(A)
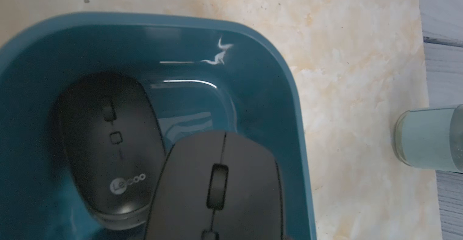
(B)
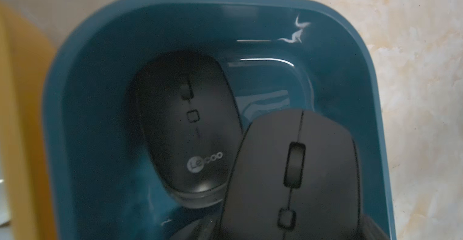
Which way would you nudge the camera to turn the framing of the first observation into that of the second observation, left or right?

Left.

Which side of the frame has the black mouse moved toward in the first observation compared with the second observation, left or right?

Left.

